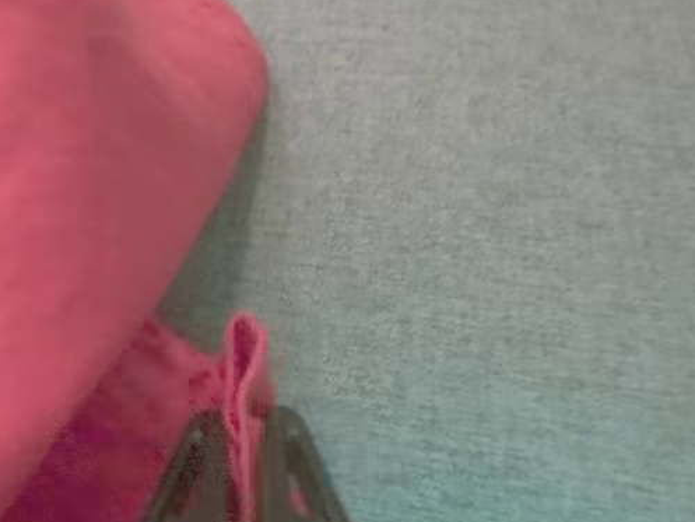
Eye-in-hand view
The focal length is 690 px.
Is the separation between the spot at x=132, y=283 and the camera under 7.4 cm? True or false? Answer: False.
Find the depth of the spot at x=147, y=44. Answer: Relative to the camera, the spot at x=147, y=44 sits at a depth of 13.8 cm.
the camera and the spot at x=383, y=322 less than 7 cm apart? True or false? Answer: False.
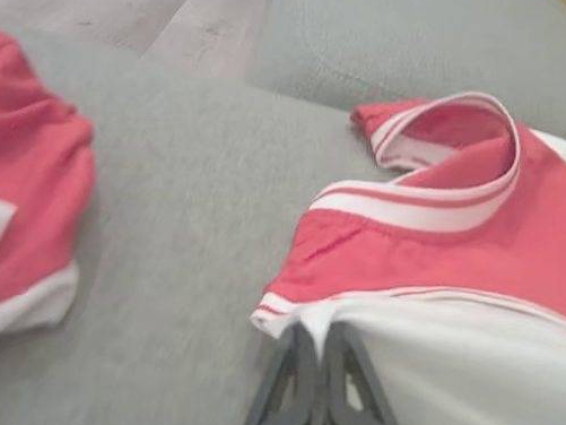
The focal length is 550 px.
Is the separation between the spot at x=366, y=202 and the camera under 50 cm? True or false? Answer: True.
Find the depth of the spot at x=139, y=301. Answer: Relative to the camera, the spot at x=139, y=301 sits at a depth of 17.9 cm.
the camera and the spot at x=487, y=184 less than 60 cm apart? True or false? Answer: True.
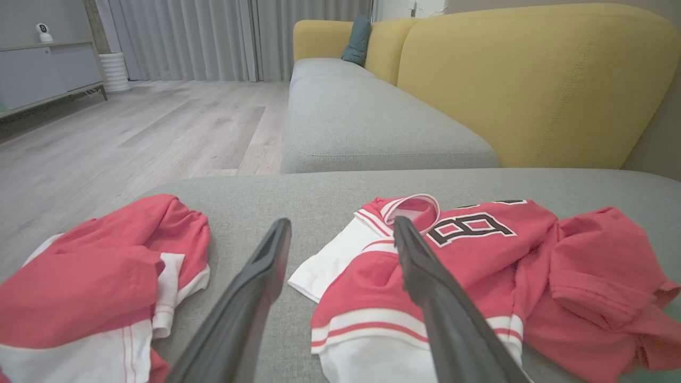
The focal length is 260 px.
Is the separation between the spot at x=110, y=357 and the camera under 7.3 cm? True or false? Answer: False.
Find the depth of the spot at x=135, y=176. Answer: Relative to the camera, the spot at x=135, y=176 sits at a depth of 115.1 cm.
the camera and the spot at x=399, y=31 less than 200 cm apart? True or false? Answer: True.
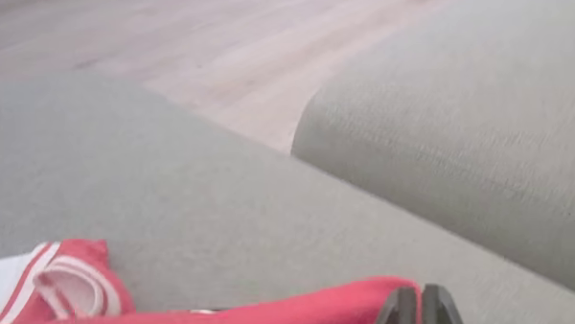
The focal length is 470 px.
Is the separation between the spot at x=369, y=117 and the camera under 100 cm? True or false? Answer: True.
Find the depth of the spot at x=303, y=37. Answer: Relative to the camera, the spot at x=303, y=37 sits at a depth of 158.1 cm.
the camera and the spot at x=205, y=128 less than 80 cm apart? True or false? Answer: True.
